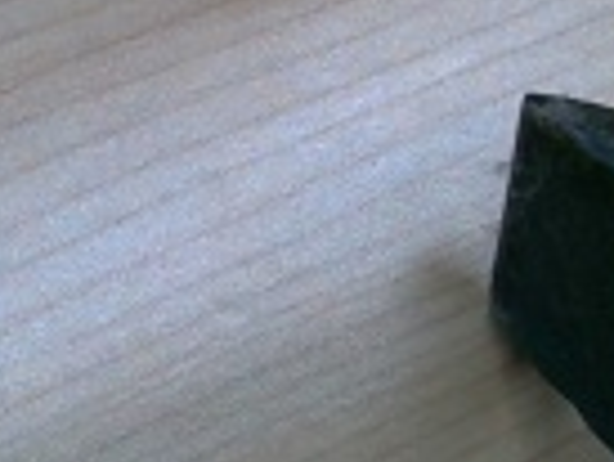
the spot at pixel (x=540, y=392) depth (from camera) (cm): 11.1
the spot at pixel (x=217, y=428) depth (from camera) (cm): 10.2
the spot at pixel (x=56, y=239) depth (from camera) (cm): 10.5
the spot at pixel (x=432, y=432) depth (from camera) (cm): 10.7
